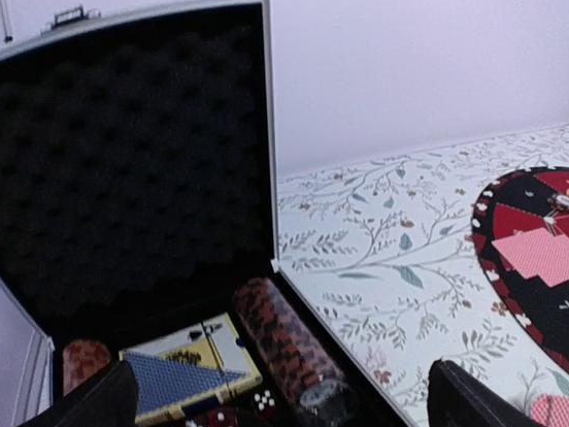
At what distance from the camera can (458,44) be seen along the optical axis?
50.7cm

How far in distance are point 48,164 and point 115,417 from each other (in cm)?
14.9

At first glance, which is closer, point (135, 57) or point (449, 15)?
point (135, 57)

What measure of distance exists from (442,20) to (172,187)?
0.518 meters

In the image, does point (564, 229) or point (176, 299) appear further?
point (564, 229)

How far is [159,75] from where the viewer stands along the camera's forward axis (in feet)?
0.565

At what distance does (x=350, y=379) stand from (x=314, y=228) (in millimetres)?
215

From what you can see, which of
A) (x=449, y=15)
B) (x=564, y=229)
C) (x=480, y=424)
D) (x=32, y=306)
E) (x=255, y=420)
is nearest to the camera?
(x=480, y=424)

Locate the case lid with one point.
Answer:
(109, 170)

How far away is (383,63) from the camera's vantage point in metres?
0.487

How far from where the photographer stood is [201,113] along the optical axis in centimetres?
19.6

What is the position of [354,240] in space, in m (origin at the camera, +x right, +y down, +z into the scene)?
(0.074, 0.029, 0.367)

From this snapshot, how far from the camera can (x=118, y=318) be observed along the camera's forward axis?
0.786 feet

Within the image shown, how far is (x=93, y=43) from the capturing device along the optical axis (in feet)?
0.459

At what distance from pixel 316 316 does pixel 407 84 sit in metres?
0.428

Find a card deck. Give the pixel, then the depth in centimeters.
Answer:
(186, 366), 21.8 centimeters

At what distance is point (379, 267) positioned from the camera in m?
0.327

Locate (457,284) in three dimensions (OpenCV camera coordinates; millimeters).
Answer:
(159, 66, 294)

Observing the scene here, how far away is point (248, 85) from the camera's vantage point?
199mm
